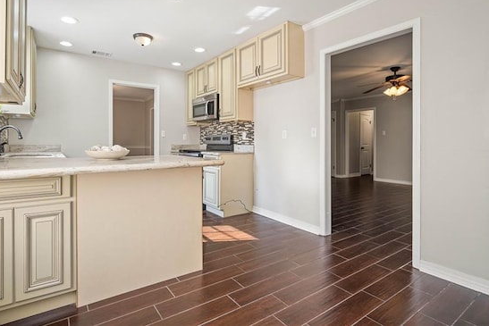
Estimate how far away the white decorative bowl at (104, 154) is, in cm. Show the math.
Opposite edges: (86, 154), (128, 152)
Physical size ~ 30.3 cm
Size in pixels = sqrt((128 - 86)**2 + (154 - 152)**2) = 42 px
Focal length ~ 260 px
Distance = focal length * physical size / size in pixels = 260 * 30.3 / 42 = 187.6 cm
